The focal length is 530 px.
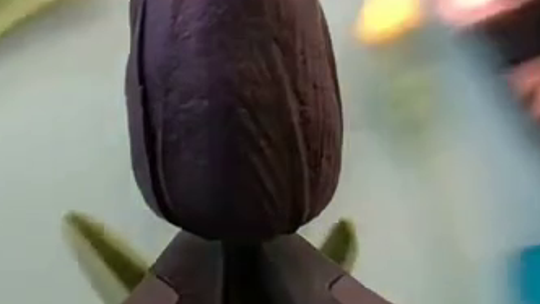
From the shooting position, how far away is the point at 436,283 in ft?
1.440

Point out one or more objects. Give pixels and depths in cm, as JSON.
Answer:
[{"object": "black tulip", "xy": [231, 91], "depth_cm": 7.6}]

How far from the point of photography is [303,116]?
0.267 feet

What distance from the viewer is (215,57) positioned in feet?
0.247

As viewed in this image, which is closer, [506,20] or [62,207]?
[62,207]

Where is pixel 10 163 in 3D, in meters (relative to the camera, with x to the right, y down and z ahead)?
(-0.140, 0.006, 0.268)

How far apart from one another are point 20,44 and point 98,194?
10.0 centimetres

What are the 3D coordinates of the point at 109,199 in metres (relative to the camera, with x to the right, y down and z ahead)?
(-0.093, 0.027, 0.296)

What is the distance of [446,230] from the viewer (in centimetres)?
46.7

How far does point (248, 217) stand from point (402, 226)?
1.236ft

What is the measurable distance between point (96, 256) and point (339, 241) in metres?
0.174

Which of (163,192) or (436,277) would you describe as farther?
(436,277)

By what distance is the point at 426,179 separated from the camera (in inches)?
18.67

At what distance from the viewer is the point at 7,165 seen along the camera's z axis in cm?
26.6

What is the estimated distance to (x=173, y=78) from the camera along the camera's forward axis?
7.7cm

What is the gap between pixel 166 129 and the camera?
7.8 centimetres

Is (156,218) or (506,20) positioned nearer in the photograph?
(156,218)
